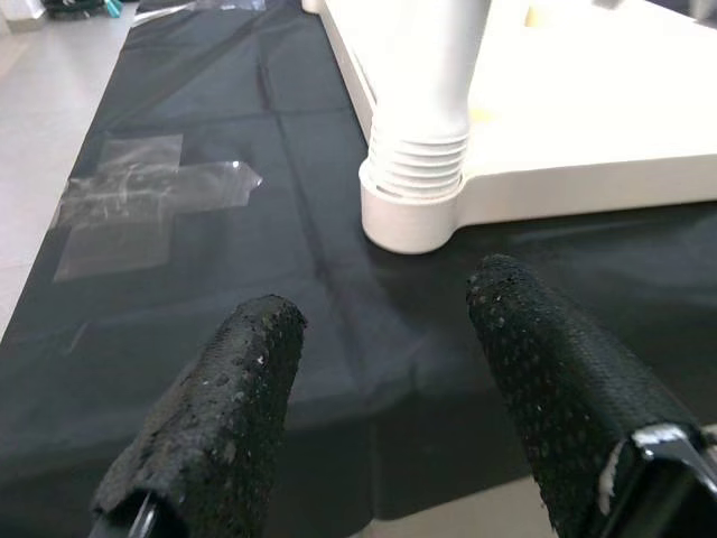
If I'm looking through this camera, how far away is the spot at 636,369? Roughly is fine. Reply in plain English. Roughly 6 cm from the viewpoint.
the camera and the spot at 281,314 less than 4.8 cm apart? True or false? False.
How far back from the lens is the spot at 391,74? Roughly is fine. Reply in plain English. Estimated at 20 cm.
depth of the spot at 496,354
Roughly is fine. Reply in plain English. Roughly 9 cm from the viewpoint.
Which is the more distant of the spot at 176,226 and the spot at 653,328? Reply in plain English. The spot at 176,226, it's more distant.
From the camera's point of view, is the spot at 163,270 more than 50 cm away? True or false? False.
